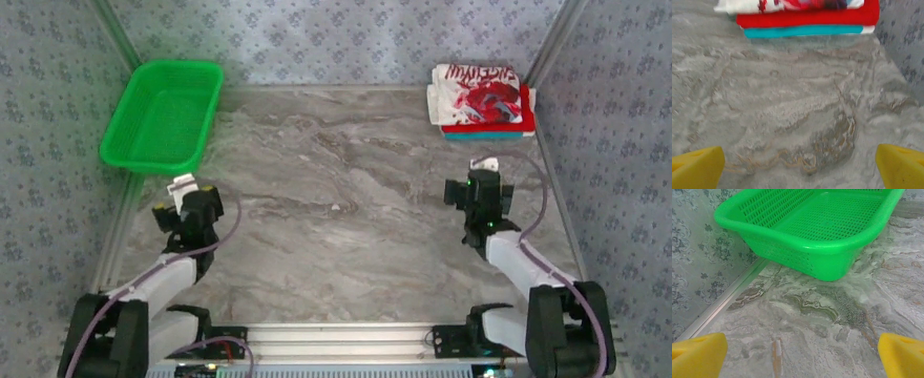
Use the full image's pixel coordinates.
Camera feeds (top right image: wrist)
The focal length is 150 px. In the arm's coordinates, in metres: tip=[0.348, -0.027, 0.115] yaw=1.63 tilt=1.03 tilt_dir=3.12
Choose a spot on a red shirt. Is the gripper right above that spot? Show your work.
Red shirt: pixel (806, 19)
Spot straight below the gripper: (789, 172)
Offset right in the picture ≈ 0.021 m
Offset up in the picture ≈ 0.229 m
Picture right, in the arm's axes = (cos(yaw), sin(yaw)) = (cos(1.63), sin(1.63)) = (-0.059, 0.998)
Picture up, in the arm's axes = (-sin(yaw), cos(yaw)) = (-0.998, -0.059)
Move = offset right × picture right + offset up × picture up = 0.021 × (-0.059, 0.998) + 0.229 × (-0.998, -0.059) = (-0.230, 0.007) m
Target = tip + move = (0.348, -0.027) + (-0.230, 0.007) = (0.118, -0.020) m
Length of the move = √((-0.230)² + 0.007²) = 0.230 m
Lined up (within 0.02 m)? 0.230 ≥ 0.02, so no
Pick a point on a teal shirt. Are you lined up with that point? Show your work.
Teal shirt: pixel (802, 30)
Spot straight below the gripper: (789, 172)
Offset right in the picture ≈ 0.016 m
Offset up in the picture ≈ 0.218 m
Picture right, in the arm's axes = (cos(yaw), sin(yaw)) = (cos(1.63), sin(1.63)) = (-0.059, 0.998)
Picture up, in the arm's axes = (-sin(yaw), cos(yaw)) = (-0.998, -0.059)
Move = offset right × picture right + offset up × picture up = 0.016 × (-0.059, 0.998) + 0.218 × (-0.998, -0.059) = (-0.219, 0.003) m
Target = tip + move = (0.348, -0.027) + (-0.219, 0.003) = (0.129, -0.024) m
Length of the move = √((-0.219)² + 0.003²) = 0.219 m
Lined up (within 0.02 m)? 0.219 ≥ 0.02, so no
